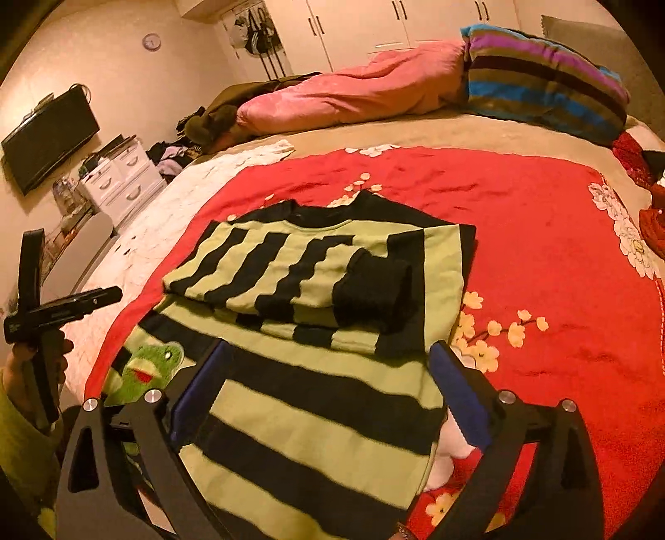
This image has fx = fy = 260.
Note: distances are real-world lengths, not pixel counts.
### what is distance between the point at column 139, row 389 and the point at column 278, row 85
1.189 m

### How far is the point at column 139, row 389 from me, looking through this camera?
0.240 m

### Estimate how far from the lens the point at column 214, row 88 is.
2.183 m

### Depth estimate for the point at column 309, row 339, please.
0.239 m

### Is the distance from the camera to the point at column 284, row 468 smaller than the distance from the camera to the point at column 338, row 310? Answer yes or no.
Yes

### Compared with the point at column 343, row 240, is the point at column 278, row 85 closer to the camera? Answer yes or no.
No

